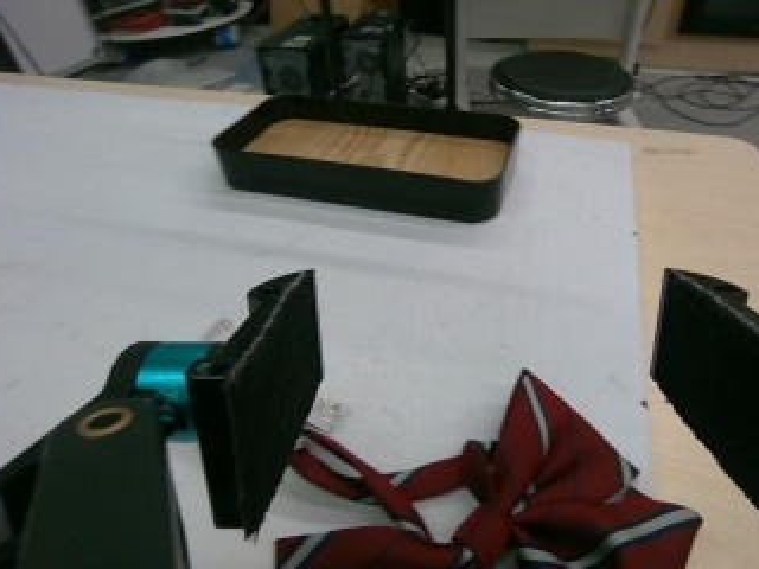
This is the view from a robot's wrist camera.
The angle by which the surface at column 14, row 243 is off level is 0 deg.
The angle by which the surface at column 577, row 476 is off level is 16 deg.
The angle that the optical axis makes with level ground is 41 deg.
